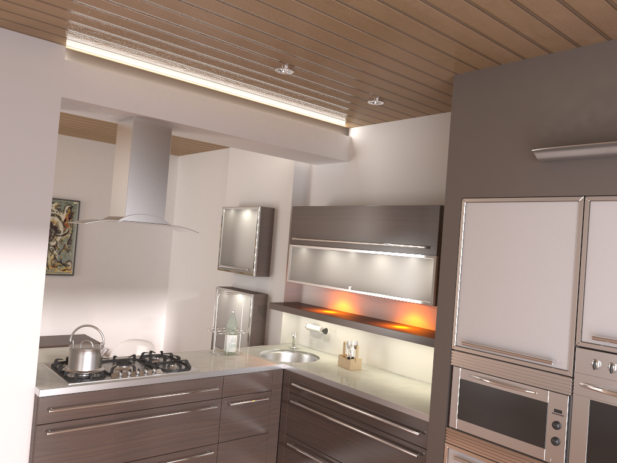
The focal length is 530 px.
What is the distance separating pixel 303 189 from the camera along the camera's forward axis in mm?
4580

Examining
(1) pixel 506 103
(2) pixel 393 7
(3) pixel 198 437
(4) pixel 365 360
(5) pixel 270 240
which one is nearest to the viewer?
(2) pixel 393 7

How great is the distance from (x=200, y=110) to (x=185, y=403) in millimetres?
1817

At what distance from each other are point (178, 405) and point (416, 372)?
1.55 m

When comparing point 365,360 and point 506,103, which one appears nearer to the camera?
point 506,103

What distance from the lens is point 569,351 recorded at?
7.45 ft

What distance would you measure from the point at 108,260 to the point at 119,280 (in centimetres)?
26

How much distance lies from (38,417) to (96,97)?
171 centimetres

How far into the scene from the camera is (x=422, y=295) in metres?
3.22

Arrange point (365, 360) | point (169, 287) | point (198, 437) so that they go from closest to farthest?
point (198, 437) → point (365, 360) → point (169, 287)

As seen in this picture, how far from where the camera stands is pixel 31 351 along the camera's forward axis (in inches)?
109

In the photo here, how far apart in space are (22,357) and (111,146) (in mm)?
3634

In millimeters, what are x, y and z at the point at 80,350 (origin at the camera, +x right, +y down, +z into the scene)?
(-1258, 656, 2947)

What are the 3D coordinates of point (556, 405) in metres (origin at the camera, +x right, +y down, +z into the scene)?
(1.06, 0.74, 2.29)

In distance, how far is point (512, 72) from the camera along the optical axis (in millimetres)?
2558

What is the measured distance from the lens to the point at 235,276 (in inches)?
199

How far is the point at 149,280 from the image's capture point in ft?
20.6

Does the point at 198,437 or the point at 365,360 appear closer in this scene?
the point at 198,437

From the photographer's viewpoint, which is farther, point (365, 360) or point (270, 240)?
point (270, 240)

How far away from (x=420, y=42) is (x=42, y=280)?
7.31ft

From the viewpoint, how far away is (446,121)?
355 centimetres

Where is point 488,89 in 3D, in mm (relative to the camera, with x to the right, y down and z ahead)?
(892, -704, 2650)

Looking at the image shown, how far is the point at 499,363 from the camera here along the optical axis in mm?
2497
